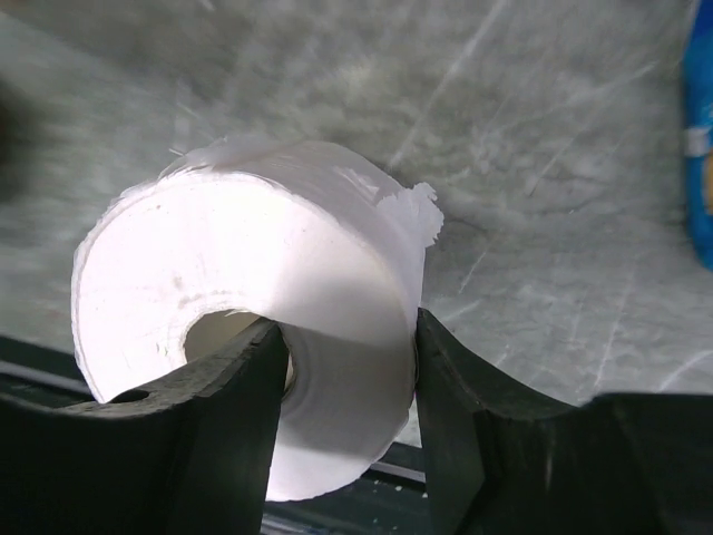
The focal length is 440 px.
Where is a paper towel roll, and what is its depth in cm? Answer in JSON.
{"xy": [295, 234], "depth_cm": 11.8}
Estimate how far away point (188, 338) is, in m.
0.135
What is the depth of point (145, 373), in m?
0.140
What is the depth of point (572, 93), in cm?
23.4
